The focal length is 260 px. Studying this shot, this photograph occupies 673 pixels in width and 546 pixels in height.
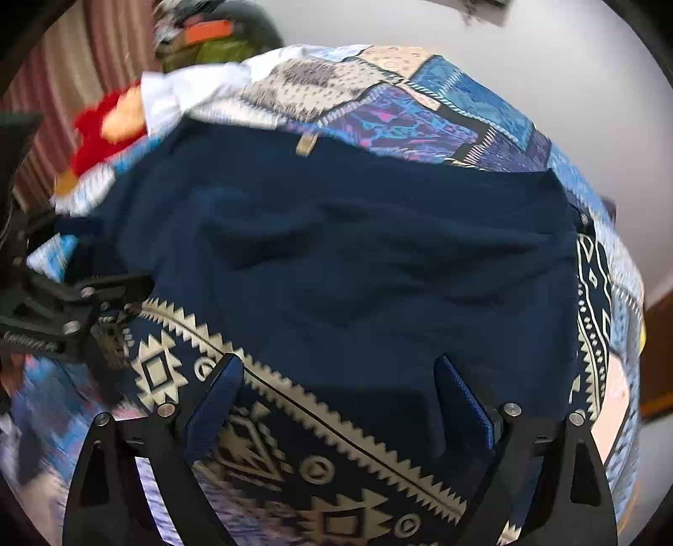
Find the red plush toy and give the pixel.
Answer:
[97, 139]

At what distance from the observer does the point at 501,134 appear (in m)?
0.334

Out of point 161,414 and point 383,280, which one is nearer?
point 161,414

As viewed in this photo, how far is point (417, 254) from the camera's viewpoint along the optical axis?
135 mm

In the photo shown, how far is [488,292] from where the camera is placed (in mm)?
127

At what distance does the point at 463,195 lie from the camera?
6.12 inches

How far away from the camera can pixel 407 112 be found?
348 millimetres

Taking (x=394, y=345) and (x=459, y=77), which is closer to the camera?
(x=394, y=345)

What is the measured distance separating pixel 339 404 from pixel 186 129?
28.7cm

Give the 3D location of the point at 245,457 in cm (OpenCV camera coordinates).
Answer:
(-4.1, 7.7, 9.0)

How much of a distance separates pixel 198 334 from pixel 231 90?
19.26 inches

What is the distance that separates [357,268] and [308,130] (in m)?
0.215

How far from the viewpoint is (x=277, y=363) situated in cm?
11.4

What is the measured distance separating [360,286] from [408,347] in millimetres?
40

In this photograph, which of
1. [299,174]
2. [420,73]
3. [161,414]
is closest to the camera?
[161,414]

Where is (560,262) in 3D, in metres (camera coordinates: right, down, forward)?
(0.150, -0.014, 0.126)

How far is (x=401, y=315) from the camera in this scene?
0.128 meters

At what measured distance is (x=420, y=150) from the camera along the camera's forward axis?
0.763 ft
